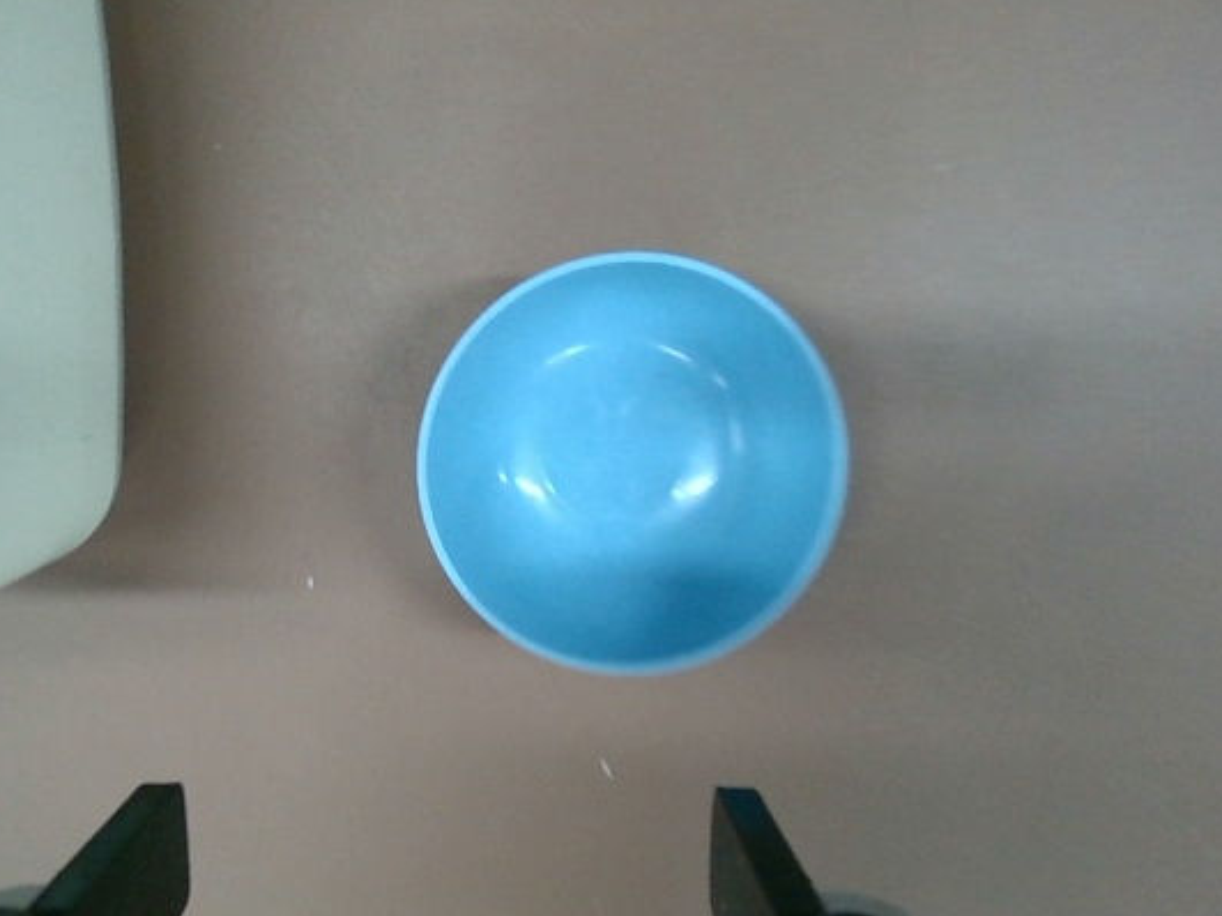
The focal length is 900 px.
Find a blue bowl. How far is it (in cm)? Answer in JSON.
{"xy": [631, 468], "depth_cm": 32.5}
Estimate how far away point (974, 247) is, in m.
0.322
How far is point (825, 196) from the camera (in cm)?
32.0
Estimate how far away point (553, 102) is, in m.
0.316
